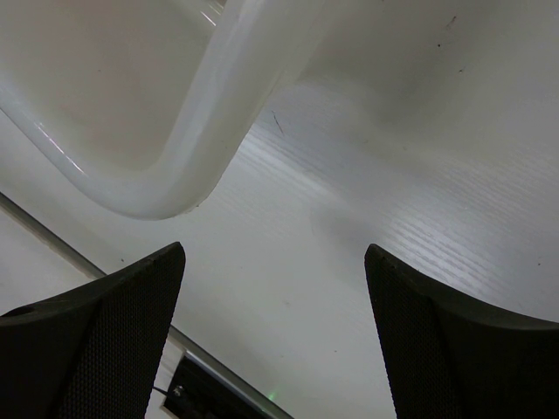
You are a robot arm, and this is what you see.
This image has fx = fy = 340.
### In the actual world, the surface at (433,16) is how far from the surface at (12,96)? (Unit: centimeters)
That's roughly 18.5 cm.

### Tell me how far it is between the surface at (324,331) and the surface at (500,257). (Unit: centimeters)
Straight line: 14.0 cm.

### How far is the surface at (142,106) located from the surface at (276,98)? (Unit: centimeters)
Roughly 9.1 cm.

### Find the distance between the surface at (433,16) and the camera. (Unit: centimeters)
16.7 cm from the camera.

